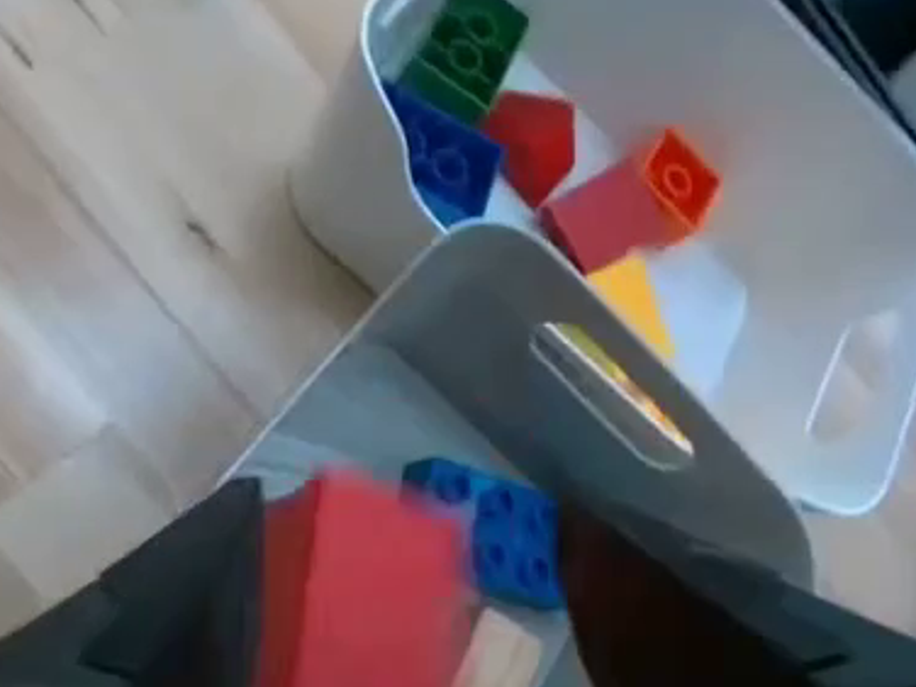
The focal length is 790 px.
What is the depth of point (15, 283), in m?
0.221
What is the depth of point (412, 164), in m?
0.253
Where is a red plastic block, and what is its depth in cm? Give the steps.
Pixel: (532, 120)
Edge pixels: (528, 96), (528, 205)
Size in pixels = 205 - 96 = 109 px
Real size ≈ 3.8 cm
Depth = focal length × real size / size in pixels = 790 × 3.8 / 109 = 27.5 cm
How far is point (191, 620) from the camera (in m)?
0.069
